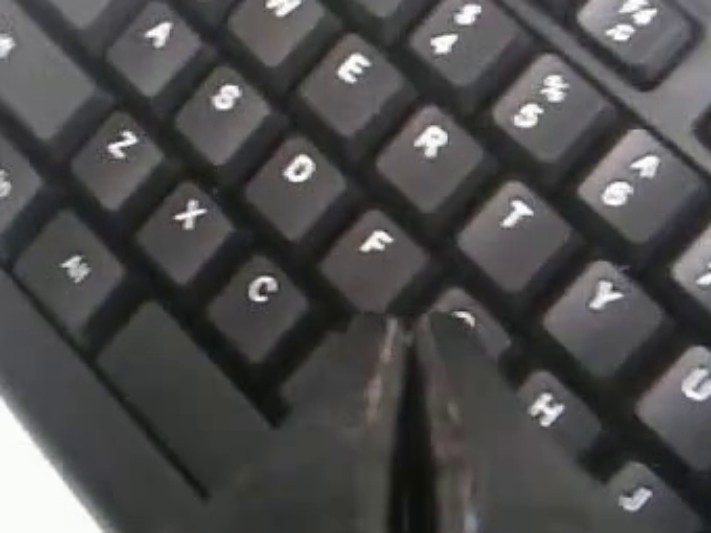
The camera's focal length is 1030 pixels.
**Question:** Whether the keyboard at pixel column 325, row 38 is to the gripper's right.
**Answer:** no

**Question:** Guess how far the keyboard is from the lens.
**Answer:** about 7.2 in

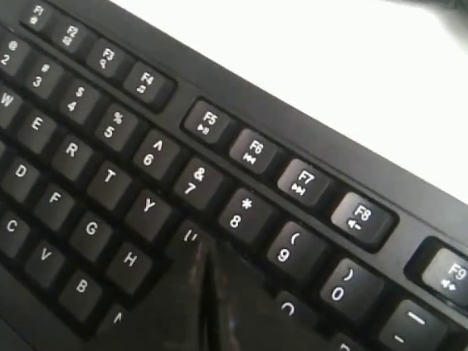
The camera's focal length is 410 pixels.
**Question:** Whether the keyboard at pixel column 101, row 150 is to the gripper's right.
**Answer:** no

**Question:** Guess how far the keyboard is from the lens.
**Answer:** about 6.1 in

